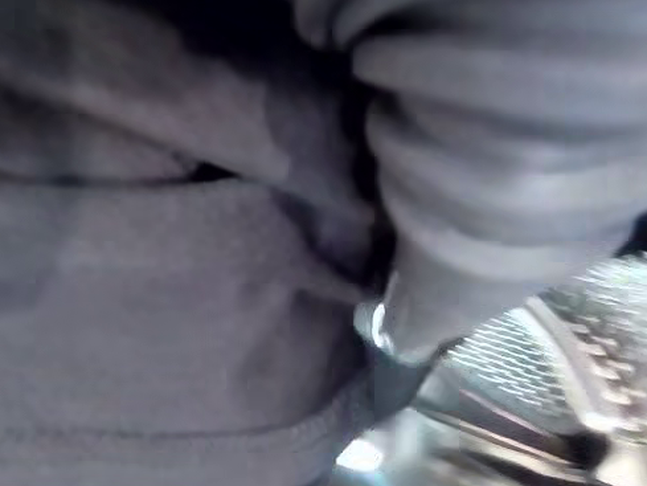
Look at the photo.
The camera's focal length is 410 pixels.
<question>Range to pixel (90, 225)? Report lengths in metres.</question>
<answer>0.065m.</answer>
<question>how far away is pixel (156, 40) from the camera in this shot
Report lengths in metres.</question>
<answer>0.066m.</answer>
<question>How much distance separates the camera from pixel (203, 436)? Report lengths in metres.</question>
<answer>0.077m.</answer>
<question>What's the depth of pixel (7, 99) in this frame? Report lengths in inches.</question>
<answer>2.5in.</answer>
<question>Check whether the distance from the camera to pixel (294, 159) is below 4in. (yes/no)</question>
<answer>Yes.</answer>
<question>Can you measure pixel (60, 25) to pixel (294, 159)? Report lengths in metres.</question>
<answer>0.040m.</answer>
